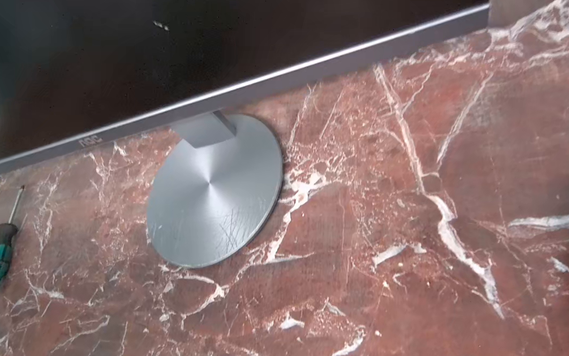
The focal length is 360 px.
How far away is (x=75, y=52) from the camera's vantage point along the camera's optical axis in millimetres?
232

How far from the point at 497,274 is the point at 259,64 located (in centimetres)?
24.9

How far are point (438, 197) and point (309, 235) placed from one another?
13.5 cm

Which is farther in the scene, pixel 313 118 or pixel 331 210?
pixel 313 118

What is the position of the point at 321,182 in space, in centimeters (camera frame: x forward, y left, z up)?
(40.8, -4.3, -0.5)

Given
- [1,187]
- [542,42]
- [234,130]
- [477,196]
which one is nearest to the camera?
[477,196]

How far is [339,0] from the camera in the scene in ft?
0.638

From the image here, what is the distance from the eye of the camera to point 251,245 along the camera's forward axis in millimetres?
412

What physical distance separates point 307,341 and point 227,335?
9.0 centimetres

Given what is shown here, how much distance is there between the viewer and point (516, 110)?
348 mm

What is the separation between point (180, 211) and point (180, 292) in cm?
9.3

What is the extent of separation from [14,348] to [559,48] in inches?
29.09

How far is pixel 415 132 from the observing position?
1.262ft

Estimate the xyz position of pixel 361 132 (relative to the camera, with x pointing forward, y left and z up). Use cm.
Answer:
(41.4, -9.0, 4.9)

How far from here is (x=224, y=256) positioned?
1.330 ft

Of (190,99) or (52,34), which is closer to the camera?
(52,34)

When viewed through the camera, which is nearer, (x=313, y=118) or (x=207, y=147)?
(x=313, y=118)

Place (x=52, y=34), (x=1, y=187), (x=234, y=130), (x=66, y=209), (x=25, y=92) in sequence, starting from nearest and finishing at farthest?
(x=52, y=34), (x=25, y=92), (x=234, y=130), (x=66, y=209), (x=1, y=187)

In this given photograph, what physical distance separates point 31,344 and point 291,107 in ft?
1.475

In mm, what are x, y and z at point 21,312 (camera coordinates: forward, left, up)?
(527, 371, -178)

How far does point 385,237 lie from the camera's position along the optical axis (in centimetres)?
35.0

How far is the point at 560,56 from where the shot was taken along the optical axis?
1.155ft

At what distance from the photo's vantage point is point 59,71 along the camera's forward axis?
245 mm
